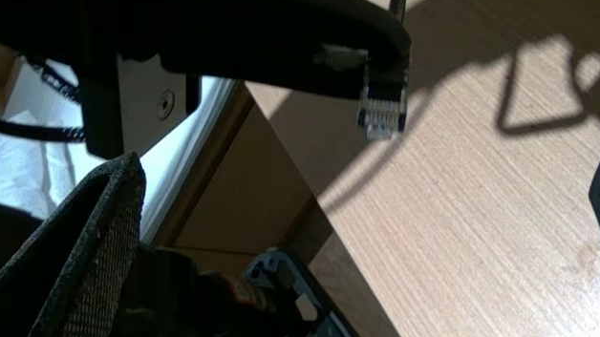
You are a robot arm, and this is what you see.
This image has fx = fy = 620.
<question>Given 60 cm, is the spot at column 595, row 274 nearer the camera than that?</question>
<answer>yep</answer>
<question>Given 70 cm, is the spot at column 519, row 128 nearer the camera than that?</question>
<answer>yep</answer>
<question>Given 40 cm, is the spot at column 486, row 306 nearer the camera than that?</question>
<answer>yep</answer>
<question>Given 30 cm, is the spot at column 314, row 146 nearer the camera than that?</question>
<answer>nope</answer>
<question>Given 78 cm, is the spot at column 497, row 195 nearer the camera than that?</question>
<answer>yep</answer>
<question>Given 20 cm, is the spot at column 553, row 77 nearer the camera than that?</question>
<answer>nope</answer>
